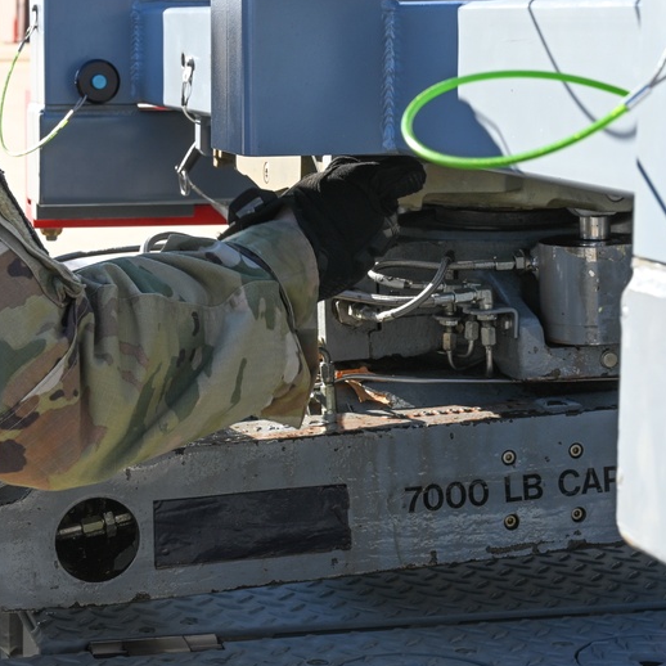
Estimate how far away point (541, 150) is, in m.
1.26
